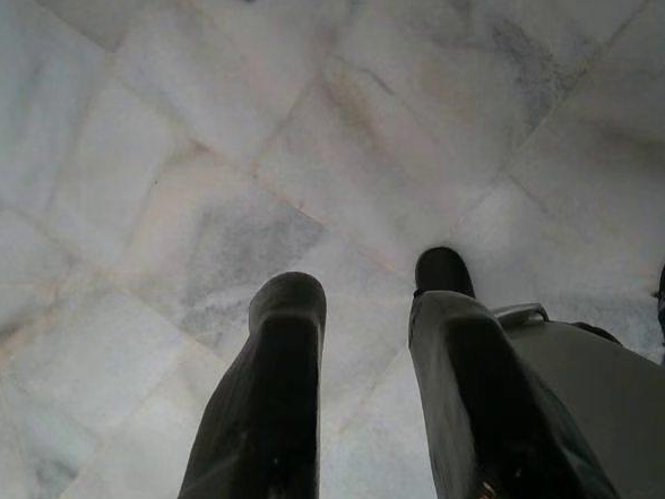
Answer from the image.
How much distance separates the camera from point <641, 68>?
581 mm

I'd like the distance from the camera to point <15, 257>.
737 mm

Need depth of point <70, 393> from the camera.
737 mm

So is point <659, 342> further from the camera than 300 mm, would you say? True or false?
true

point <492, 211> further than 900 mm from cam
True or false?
false

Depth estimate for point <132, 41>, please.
680 mm

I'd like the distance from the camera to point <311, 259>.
657 mm

